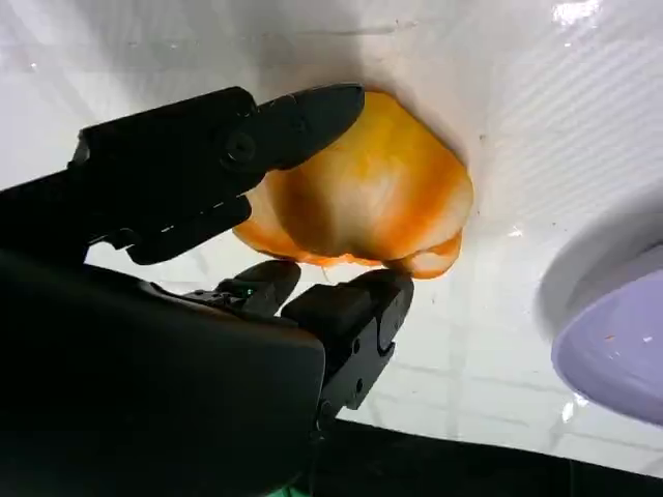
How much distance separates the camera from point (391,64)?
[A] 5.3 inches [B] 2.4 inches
A
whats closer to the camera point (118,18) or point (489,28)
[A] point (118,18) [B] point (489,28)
B
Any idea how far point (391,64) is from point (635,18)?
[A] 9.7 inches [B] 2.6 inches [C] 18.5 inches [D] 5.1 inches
B
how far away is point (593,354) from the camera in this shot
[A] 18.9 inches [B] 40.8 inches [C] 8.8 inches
C
